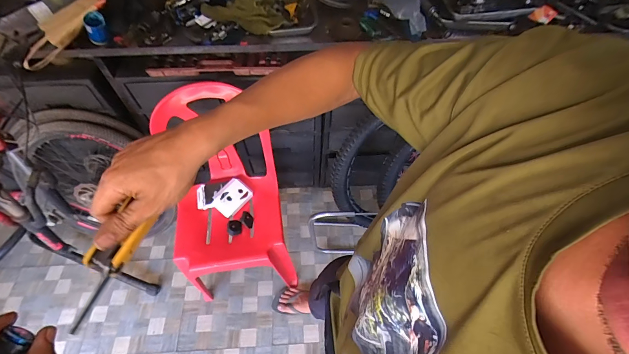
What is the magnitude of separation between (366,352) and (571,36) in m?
0.374

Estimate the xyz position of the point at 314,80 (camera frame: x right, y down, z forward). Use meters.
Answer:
(0.000, -0.112, 0.357)

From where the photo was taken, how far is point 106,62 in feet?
3.303

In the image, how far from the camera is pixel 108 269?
1.011 feet

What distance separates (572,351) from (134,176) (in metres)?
0.345

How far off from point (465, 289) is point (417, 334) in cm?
9.3

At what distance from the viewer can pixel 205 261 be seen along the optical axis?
106.4cm

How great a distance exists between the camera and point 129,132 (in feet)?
4.052

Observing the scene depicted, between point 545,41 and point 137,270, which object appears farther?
point 137,270

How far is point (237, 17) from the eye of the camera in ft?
3.198

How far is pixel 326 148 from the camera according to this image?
56.55 inches

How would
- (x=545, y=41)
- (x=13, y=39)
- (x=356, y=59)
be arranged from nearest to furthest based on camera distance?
1. (x=545, y=41)
2. (x=356, y=59)
3. (x=13, y=39)

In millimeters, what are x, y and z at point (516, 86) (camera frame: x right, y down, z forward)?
(143, -64, 219)

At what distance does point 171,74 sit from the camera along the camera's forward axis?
1048mm

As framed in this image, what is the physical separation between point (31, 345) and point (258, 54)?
93.7cm

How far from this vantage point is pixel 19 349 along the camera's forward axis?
26.6cm

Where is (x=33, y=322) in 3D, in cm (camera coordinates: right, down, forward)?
(-123.4, 64.2, 135.8)

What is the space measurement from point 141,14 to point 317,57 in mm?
989

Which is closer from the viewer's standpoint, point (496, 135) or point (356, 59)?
point (496, 135)

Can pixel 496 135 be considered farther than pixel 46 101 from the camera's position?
No

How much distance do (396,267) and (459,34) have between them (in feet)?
3.234

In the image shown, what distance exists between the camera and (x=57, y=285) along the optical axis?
144.3 centimetres

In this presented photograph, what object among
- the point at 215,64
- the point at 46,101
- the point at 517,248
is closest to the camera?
the point at 517,248
